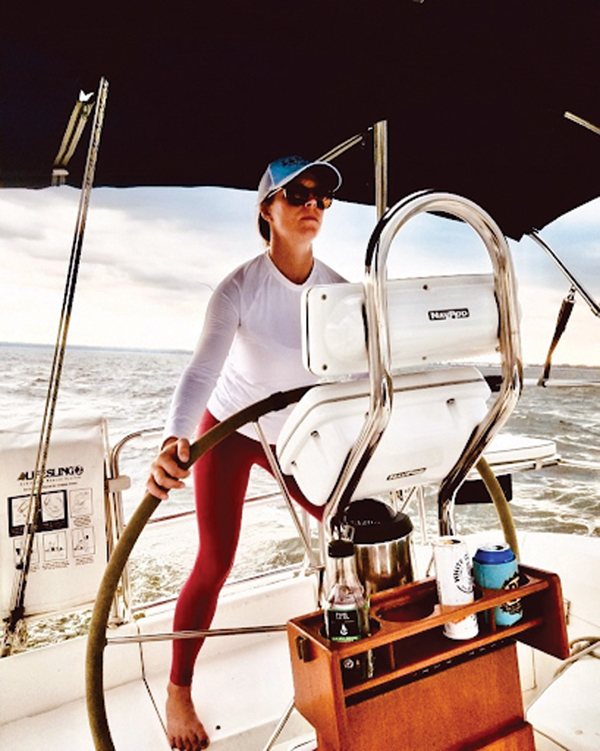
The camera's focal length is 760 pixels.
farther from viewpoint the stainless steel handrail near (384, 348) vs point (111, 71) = point (111, 71)
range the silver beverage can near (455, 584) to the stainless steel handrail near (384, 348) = 43.5 centimetres
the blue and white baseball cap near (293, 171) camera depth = 189.5 centimetres
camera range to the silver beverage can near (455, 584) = 129.7 centimetres
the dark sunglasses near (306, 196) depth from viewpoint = 192.4 centimetres
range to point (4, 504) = 217.0 centimetres
